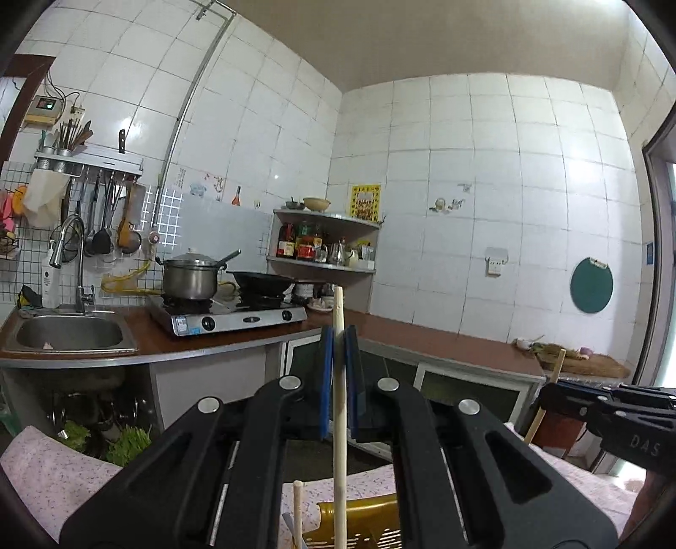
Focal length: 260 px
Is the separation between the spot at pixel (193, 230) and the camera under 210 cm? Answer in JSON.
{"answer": true}

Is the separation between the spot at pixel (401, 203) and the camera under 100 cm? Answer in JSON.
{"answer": false}

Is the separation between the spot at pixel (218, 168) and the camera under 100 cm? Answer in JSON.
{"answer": false}

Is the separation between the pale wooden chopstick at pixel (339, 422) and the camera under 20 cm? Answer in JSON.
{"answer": true}

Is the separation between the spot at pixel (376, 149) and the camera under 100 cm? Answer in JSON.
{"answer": false}

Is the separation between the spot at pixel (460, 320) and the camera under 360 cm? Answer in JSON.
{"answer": true}

